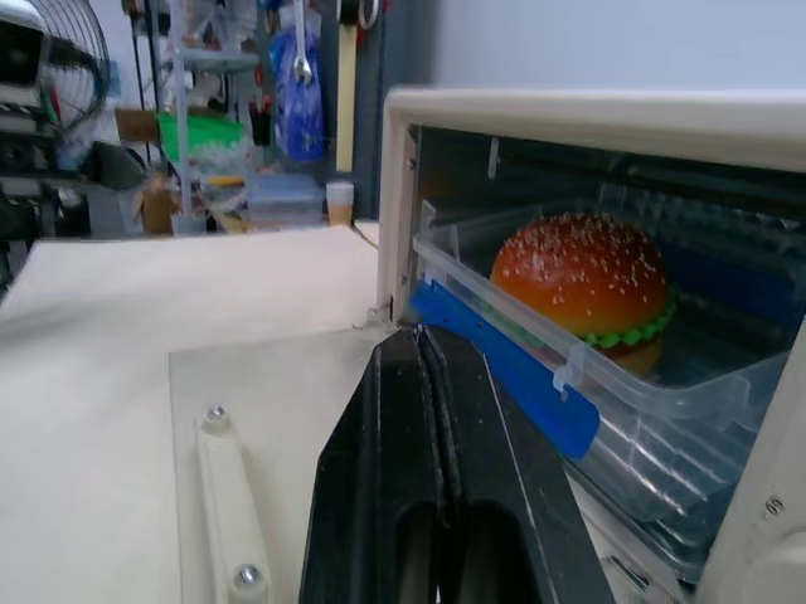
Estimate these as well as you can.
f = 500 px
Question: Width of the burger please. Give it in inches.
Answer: 3.7 inches

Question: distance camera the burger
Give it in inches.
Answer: 10.0 inches

